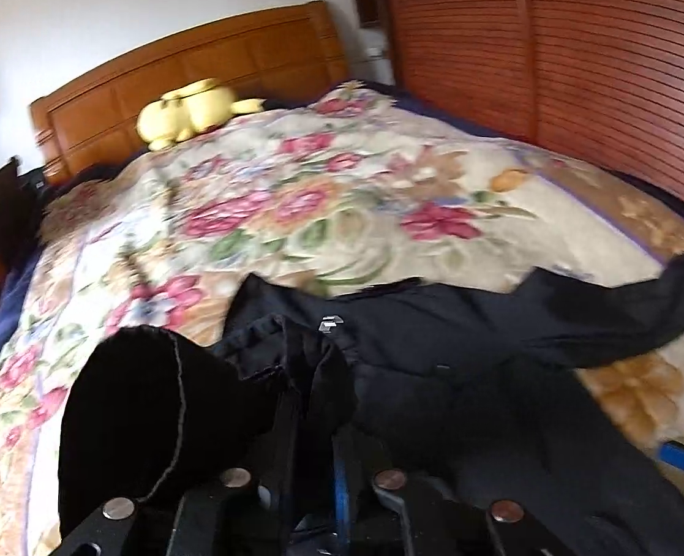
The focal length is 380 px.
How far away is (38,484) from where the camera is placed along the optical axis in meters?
0.317

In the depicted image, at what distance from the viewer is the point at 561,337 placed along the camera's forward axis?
36.6 centimetres

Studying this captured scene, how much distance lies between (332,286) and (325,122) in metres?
0.842

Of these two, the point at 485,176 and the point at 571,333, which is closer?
the point at 571,333

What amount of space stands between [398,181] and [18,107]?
167.4 centimetres

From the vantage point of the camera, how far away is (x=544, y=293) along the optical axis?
16.08 inches

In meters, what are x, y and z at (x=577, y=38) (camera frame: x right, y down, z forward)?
(0.564, -0.579, 0.631)

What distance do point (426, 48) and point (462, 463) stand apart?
1.376 meters

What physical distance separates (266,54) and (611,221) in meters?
1.492

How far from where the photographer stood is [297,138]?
1111mm

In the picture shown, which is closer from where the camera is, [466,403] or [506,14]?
[466,403]

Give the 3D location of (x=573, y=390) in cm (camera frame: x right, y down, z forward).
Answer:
(24.3, 10.9, 32.9)

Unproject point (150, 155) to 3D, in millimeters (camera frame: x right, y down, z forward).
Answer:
(-672, -453, 1185)

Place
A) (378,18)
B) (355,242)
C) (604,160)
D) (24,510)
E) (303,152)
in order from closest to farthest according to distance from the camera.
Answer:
(24,510) → (355,242) → (604,160) → (303,152) → (378,18)

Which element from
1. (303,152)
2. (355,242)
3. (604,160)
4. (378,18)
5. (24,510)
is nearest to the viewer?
(24,510)

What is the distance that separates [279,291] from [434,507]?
440mm

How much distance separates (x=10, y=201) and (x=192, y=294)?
94.1cm

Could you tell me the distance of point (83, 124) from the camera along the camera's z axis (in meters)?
1.229

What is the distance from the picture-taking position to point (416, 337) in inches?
16.44

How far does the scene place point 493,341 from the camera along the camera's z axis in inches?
15.55

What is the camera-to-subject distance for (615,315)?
382mm

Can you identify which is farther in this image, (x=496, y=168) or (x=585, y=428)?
(x=496, y=168)

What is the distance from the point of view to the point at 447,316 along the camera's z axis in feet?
1.417
